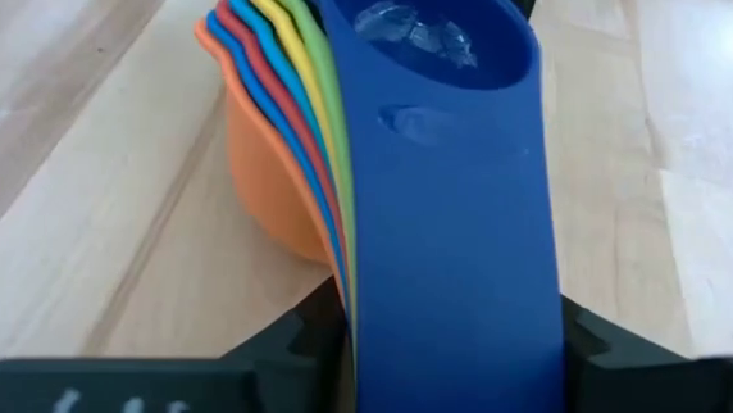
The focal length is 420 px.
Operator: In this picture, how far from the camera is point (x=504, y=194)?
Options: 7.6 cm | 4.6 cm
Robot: 7.6 cm
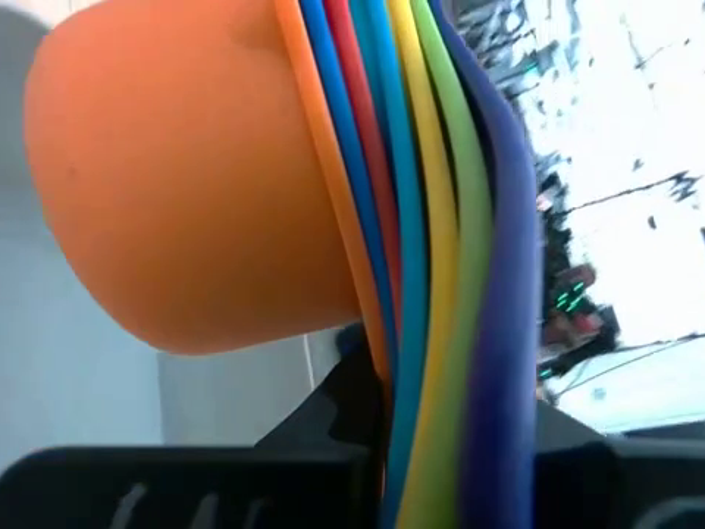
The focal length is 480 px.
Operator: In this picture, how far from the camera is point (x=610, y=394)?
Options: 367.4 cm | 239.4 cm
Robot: 239.4 cm
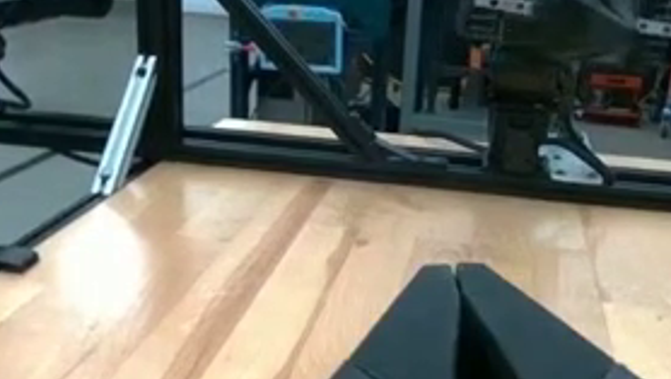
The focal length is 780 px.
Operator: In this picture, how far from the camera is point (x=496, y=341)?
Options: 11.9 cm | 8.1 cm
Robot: 8.1 cm
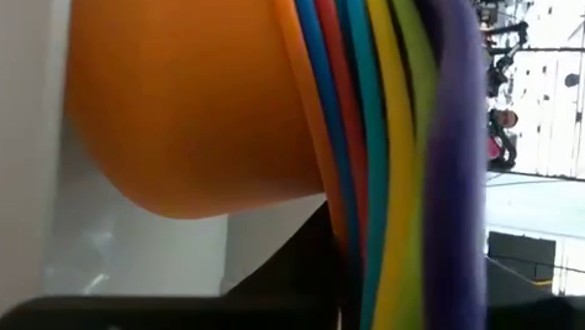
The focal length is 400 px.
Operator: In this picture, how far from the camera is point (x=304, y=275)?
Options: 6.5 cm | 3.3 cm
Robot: 6.5 cm
